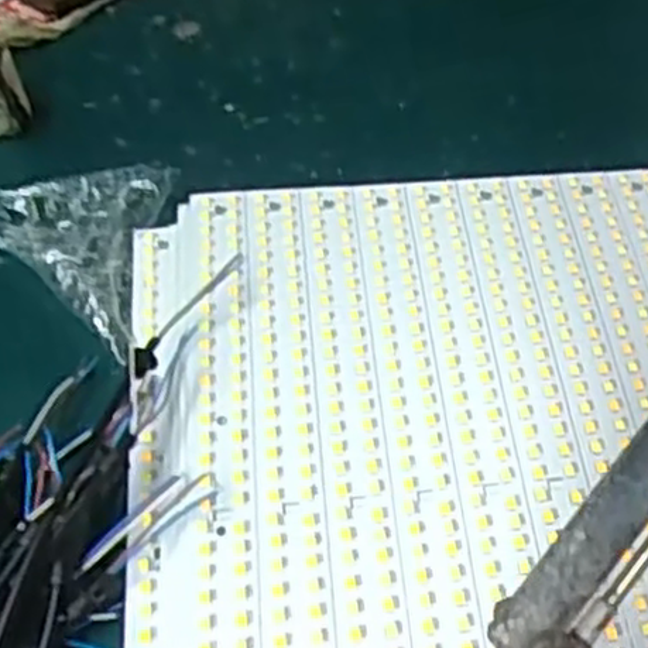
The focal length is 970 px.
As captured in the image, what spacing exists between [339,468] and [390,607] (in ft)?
0.14

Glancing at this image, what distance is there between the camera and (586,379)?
281 millimetres

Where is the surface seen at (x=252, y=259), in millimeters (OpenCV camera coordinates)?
(-22, -20, 316)

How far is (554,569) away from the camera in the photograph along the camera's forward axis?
7.44 inches

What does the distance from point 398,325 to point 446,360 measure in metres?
0.02

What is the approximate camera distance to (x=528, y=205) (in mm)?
330

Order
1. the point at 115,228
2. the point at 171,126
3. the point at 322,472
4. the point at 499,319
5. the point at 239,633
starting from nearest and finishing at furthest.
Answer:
the point at 239,633 → the point at 322,472 → the point at 499,319 → the point at 115,228 → the point at 171,126

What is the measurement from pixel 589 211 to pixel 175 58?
182 mm

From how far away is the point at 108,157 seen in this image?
37.5 cm

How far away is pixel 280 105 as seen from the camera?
0.39 meters

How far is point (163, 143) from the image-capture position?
0.37 metres

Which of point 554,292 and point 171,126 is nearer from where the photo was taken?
point 554,292

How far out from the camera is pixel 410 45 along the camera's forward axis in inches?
16.02

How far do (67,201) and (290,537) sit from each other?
156 mm

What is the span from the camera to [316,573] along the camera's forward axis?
0.800 feet

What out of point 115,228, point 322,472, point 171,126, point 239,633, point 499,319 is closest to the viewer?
point 239,633

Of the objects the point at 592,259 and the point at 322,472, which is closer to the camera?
the point at 322,472

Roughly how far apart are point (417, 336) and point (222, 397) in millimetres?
61

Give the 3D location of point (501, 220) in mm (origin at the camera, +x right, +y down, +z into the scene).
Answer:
(61, -35, 326)

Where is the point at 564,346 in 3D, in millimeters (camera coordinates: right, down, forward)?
(73, 7, 289)

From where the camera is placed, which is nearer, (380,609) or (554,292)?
(380,609)

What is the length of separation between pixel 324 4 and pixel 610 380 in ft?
0.75

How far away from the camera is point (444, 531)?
25.1 centimetres
